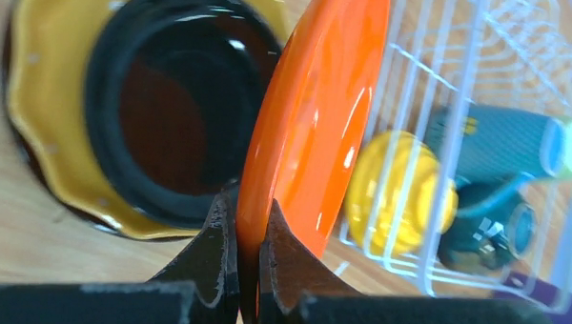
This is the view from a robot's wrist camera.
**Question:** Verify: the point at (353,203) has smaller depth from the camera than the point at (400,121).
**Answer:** Yes

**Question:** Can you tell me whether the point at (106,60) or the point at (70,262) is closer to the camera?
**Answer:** point at (106,60)

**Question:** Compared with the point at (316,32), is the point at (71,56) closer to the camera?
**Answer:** No

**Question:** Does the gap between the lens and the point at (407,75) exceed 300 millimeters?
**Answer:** Yes

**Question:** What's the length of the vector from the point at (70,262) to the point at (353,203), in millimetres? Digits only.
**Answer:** 227

